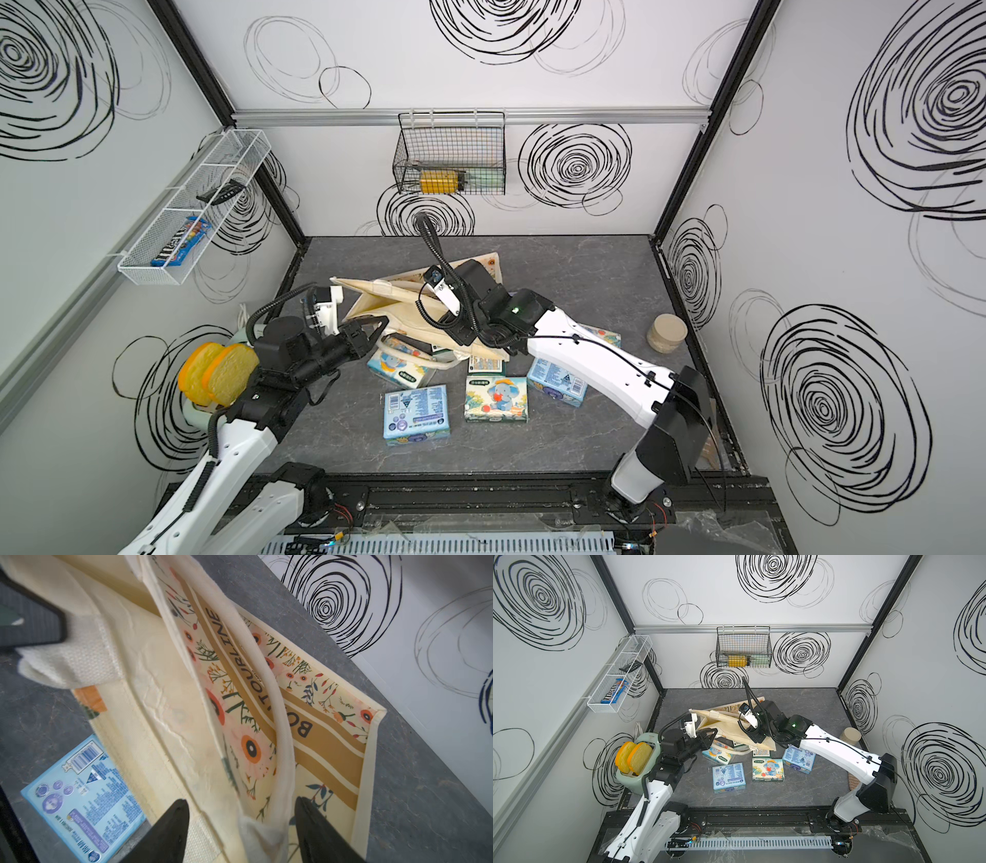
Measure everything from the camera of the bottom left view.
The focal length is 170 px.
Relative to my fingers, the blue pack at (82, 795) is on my left.
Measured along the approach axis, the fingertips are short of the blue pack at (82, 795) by 90 millimeters.
